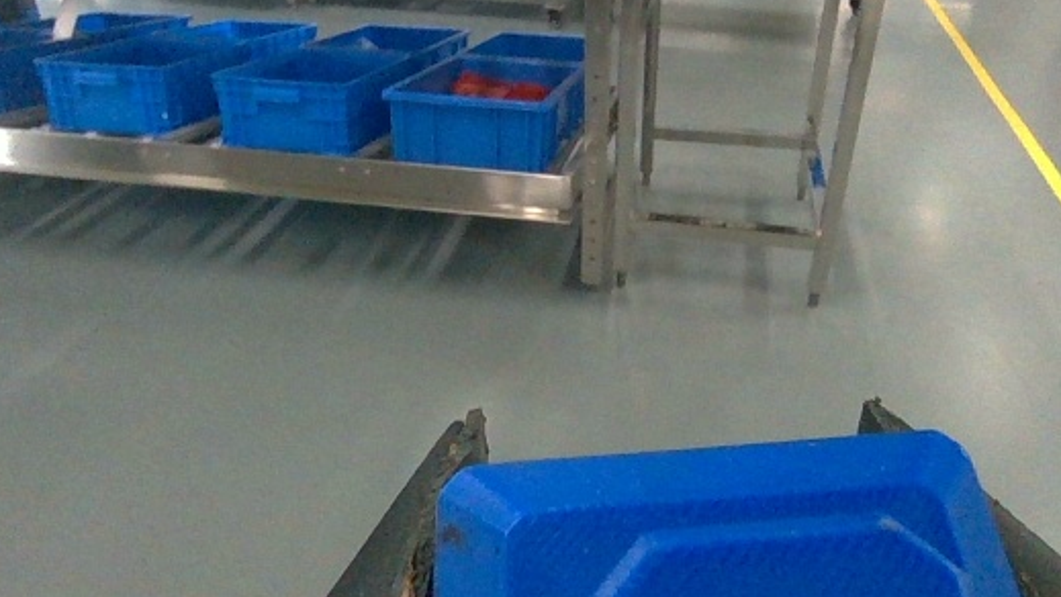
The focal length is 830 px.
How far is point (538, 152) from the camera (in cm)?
171.7
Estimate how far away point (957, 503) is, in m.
0.07
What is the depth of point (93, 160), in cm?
186.0
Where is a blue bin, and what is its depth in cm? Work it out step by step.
Pixel: (790, 587)
Opposite edges: (434, 584), (1017, 584)
Apparent span = 1017 - 434 = 583 px
Actual span ≈ 4.7 cm
Depth = focal length * actual span / apparent span = 830 * 4.7 / 583 = 6.7 cm
